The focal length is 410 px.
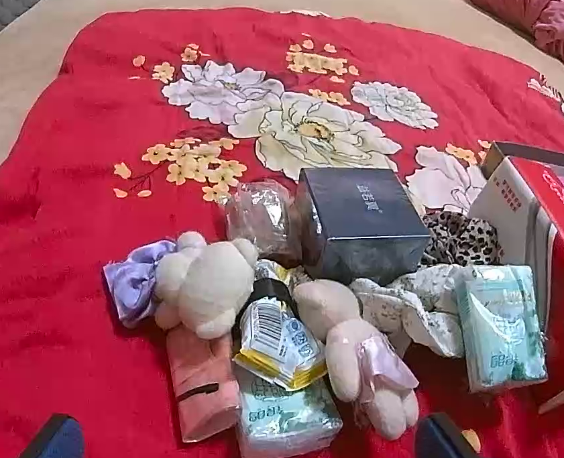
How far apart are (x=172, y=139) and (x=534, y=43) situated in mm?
1112

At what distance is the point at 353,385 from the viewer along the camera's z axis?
194 millimetres

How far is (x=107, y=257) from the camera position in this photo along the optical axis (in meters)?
0.281

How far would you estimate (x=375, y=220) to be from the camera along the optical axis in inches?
10.32

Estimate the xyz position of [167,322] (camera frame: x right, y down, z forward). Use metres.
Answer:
(-0.069, 0.055, 0.237)

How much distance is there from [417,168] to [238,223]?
0.209 metres

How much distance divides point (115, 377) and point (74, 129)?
0.273 meters

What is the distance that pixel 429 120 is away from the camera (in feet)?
1.581

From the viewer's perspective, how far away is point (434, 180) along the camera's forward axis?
39.1cm

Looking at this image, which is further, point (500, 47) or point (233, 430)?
point (500, 47)

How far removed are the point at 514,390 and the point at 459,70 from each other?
21.40 inches

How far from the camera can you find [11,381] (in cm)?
20.8

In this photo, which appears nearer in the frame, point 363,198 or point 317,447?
point 317,447

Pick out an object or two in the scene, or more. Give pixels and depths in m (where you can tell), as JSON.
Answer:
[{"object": "leopard-print fabric", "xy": [465, 237], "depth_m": 0.300}, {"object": "clear bag", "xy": [257, 214]}, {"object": "purple scrunchie", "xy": [133, 281], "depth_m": 0.240}, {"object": "dark box", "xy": [357, 220], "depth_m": 0.260}, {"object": "floral cloth", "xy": [411, 301], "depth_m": 0.226}, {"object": "cream teddy bear", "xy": [206, 281], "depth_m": 0.222}]

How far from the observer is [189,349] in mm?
226

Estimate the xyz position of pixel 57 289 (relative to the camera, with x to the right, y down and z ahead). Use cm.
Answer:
(-15.7, 3.8, 25.7)

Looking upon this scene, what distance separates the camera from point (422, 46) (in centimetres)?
64.3
